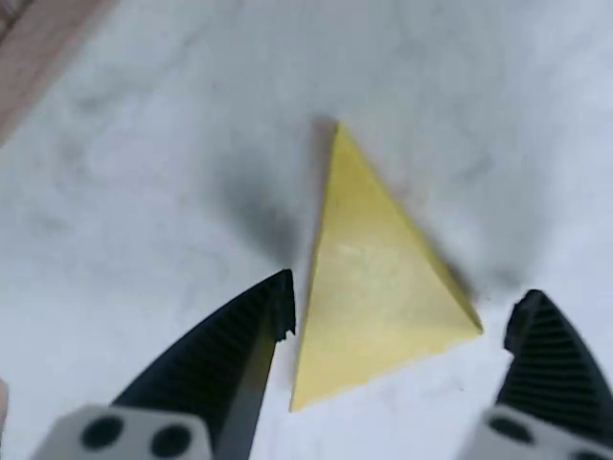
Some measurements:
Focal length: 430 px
(1) Estimate the distance from the camera to the tray at <30, 49>. A rough figure will do.
Solution: 11 centimeters
(2) Estimate the camera's range to point <289, 320>. A rough figure will do.
Solution: 13 centimeters
(3) What distance is the yellow triangle at <379, 287> from the camera at? A rough figure will do.
Solution: 13 centimeters
(4) How far off is point <148, 298> from whoever took this picture? A rough figure will do.
Solution: 15 centimeters
(5) Is point <331, 208> less than 9 centimeters away from where the picture was taken? (Y/N)
Solution: N
